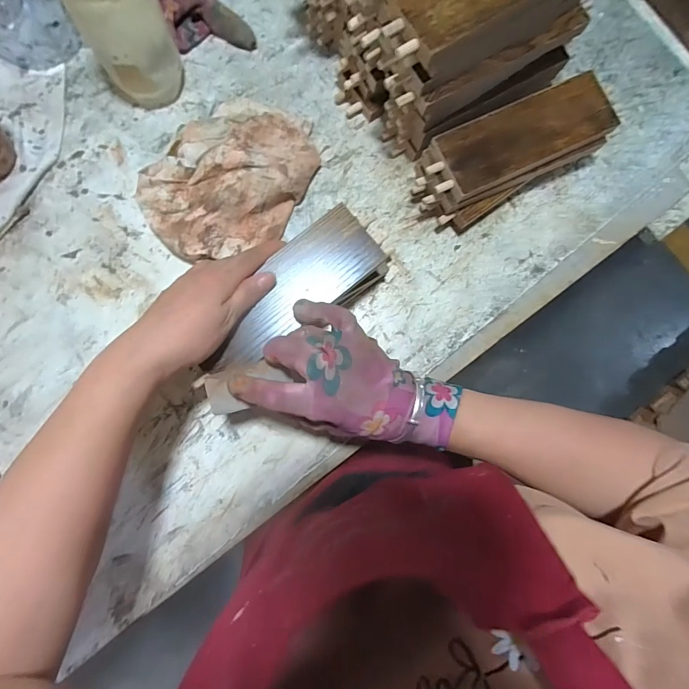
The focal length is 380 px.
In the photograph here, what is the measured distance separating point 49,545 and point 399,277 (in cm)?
35.6

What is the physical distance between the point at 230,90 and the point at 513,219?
34.9cm

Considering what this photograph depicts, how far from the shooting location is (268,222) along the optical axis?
15.76 inches

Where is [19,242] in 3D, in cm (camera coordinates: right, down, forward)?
(-33.7, -10.6, 39.9)

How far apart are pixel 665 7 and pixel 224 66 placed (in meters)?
0.565

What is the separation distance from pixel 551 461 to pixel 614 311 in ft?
4.571

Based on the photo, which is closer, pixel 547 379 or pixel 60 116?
pixel 60 116

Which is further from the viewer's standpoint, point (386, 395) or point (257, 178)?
point (257, 178)

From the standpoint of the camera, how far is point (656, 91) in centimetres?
46.9

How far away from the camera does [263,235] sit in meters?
0.398

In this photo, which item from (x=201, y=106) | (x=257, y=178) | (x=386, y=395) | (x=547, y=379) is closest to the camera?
(x=386, y=395)

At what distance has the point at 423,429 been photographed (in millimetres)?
305

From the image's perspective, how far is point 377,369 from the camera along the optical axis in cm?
29.9

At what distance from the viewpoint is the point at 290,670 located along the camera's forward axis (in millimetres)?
175

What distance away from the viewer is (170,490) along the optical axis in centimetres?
38.7

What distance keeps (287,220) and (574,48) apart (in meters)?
0.422

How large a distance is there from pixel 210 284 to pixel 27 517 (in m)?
0.181

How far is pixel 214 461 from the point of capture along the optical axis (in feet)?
1.281

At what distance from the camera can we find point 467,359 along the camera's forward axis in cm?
42.2

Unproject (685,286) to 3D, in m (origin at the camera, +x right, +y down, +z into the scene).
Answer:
(1.357, -0.231, 1.532)

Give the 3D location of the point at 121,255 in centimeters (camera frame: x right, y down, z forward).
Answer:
(-23.3, -9.4, 40.3)

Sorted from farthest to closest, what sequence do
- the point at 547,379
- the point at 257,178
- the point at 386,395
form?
the point at 547,379 > the point at 257,178 > the point at 386,395

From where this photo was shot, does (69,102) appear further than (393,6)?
Yes
